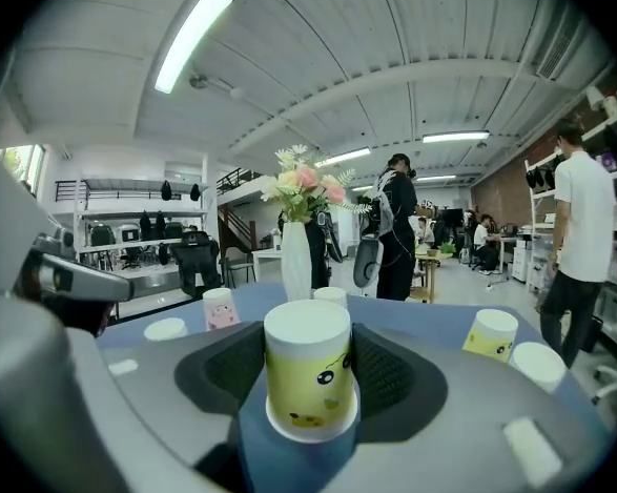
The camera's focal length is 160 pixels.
Along the viewing direction, how far away is the surface at (x=356, y=159)? Roughly is fine. Write numbers in words. Three hundred seventy-eight centimetres
How far is the surface at (x=398, y=109) from me, looking through this camera? Roughly is fine. Write numbers in words. One hundred eighty-seven centimetres
What depth would a depth sensor at the camera report for the upturned yellow cup at pixel (x=309, y=366)? Roughly is fine. Write numbers in words. Seven centimetres
I'd like the distance from the camera to the surface at (x=237, y=121). Roughly is fine. Write numbers in words. Two hundred twelve centimetres
